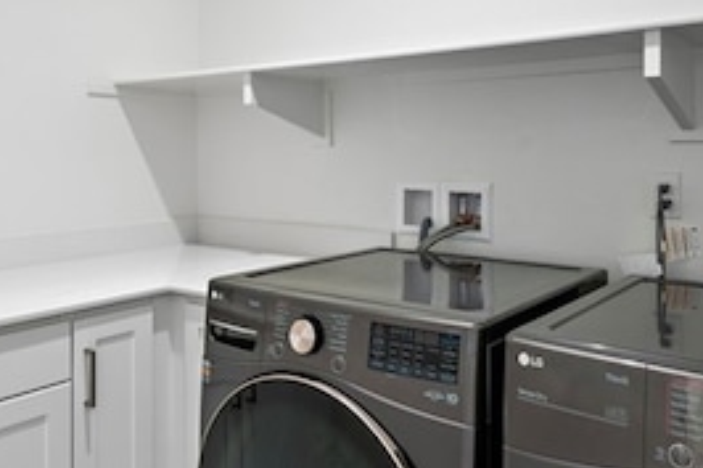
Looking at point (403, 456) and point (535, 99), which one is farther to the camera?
point (535, 99)

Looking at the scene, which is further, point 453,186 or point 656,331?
point 453,186

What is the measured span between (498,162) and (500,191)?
80mm

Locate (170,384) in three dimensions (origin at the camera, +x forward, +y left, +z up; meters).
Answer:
(1.85, 0.47, -0.38)

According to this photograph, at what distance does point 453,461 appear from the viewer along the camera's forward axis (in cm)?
110

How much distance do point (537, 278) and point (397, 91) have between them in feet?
2.50

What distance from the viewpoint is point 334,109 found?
2137 millimetres

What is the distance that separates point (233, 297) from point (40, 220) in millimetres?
1055

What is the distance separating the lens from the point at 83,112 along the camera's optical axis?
88.0 inches

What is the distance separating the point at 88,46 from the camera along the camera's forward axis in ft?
7.31

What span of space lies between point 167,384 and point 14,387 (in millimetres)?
400

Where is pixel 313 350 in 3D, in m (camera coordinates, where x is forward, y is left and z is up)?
(1.28, 0.07, -0.21)

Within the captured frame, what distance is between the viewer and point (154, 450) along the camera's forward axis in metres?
1.86

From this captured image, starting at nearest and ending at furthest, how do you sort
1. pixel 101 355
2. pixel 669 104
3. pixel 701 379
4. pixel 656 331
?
pixel 701 379 < pixel 656 331 < pixel 669 104 < pixel 101 355

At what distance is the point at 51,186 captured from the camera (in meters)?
2.18

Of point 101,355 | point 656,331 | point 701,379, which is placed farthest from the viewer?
point 101,355

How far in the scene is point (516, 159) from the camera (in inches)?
70.1

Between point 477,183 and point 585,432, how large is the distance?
99 cm

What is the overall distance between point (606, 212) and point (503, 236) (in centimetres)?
29

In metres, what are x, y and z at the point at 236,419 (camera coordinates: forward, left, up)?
(1.45, 0.23, -0.37)

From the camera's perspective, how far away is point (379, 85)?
2.03 m

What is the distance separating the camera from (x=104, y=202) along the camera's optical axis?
232 cm

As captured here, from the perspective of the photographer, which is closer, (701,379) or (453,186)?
(701,379)
